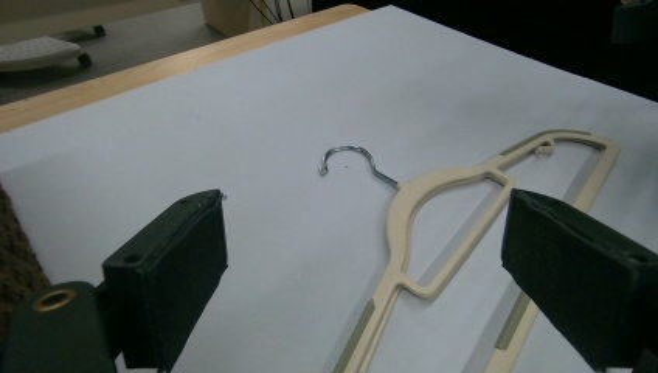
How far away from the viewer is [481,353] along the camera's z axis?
8.12 inches

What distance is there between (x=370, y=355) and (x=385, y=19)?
0.542 metres

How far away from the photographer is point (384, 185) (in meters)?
0.302

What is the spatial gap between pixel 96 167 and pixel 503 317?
1.152 feet

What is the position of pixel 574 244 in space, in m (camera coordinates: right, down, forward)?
(0.052, 0.012, 0.070)

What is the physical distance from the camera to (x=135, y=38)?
1.798m

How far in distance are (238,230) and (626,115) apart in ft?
1.511

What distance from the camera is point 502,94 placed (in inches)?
16.56

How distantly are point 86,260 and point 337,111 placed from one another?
26.8 cm

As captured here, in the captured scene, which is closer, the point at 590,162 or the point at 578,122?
the point at 590,162

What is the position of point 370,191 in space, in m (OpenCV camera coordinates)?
(0.036, 0.005, 0.296)

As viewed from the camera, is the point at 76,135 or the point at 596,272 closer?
the point at 596,272

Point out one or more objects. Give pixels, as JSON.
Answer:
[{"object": "hanger", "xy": [433, 233]}]

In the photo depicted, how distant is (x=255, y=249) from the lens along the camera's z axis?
250mm

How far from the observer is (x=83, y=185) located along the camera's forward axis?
0.936 feet

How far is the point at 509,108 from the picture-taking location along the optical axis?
1.315 ft

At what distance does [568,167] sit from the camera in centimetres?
33.0

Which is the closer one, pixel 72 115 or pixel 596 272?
pixel 596 272
